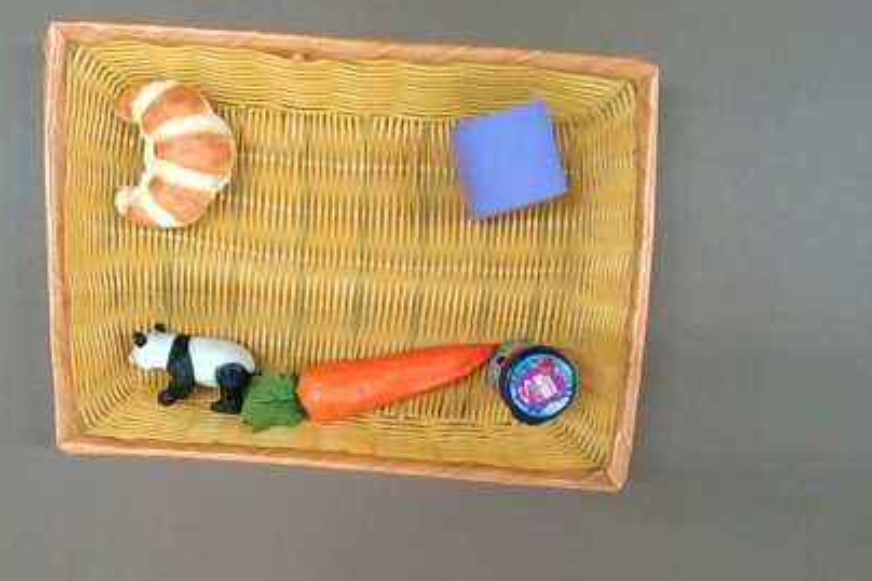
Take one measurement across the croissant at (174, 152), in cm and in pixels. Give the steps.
Actual span ~ 9.6 cm
Opposite edges: (174, 83), (174, 227)
Span in the image = 227 - 83 = 144 px
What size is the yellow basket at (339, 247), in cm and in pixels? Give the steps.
Actual span ~ 39.9 cm
Opposite edges: (48, 233), (648, 275)
Span in the image = sqrt((648 - 48)**2 + (275 - 233)**2) = 601 px
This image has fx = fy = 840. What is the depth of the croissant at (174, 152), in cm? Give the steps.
Distance from the camera = focal length * actual span / span in the image = 840 * 9.6 / 144 = 56.0 cm
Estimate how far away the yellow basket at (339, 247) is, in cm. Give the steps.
Distance from the camera = focal length * actual span / span in the image = 840 * 39.9 / 601 = 55.8 cm
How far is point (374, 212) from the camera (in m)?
0.606
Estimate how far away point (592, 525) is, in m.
0.646
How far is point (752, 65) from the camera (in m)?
0.590
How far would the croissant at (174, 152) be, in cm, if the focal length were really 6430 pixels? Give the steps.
Distance from the camera = focal length * actual span / span in the image = 6430 * 9.6 / 144 = 428.7 cm
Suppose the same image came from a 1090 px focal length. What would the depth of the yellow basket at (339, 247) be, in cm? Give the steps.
Distance from the camera = focal length * actual span / span in the image = 1090 * 39.9 / 601 = 72.4 cm
